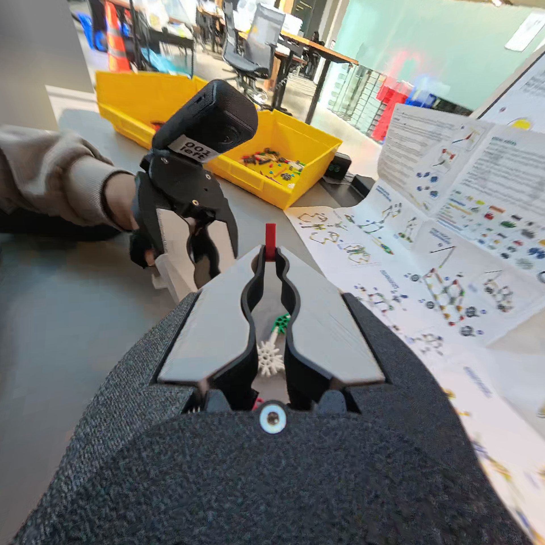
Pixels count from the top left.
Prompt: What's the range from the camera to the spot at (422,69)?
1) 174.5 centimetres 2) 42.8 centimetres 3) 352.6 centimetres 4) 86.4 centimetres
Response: 3

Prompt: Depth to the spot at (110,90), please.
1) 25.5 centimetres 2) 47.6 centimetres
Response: 2

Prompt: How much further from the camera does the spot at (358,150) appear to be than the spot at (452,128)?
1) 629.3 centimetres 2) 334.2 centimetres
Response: 2

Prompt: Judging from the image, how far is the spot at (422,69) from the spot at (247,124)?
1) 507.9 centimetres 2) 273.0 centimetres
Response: 1

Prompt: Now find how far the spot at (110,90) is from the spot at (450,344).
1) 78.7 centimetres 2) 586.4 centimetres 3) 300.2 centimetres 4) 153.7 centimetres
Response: 1

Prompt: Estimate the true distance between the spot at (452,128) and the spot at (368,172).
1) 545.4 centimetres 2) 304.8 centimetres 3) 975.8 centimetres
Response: 2

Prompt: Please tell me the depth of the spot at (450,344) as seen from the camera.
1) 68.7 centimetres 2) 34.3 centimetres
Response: 2

